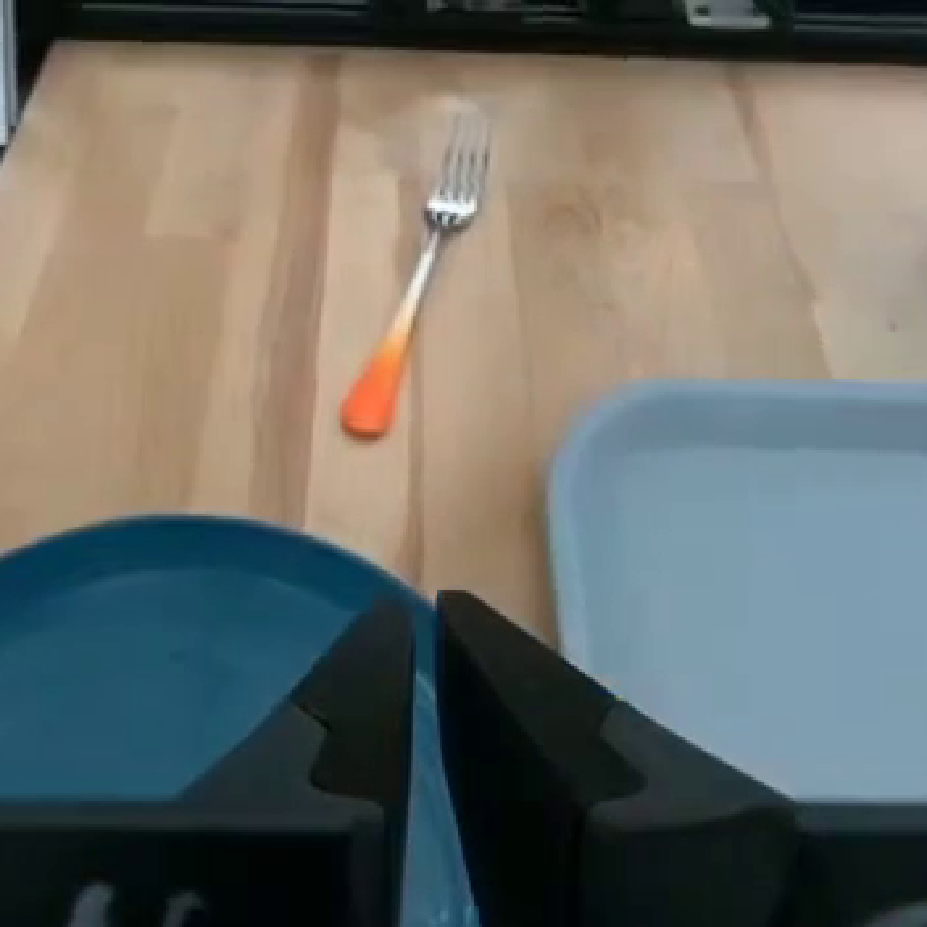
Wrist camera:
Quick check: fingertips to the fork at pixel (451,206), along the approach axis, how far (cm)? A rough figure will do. 36cm
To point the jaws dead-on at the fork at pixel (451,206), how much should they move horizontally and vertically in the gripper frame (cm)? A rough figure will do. Right by 5cm; up by 3cm
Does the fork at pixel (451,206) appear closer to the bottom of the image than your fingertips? No
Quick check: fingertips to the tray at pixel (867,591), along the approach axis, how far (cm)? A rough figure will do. 19cm
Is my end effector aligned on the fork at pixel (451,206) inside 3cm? No
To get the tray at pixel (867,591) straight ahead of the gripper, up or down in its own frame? Down
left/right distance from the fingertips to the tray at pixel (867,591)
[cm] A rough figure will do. Right by 19cm
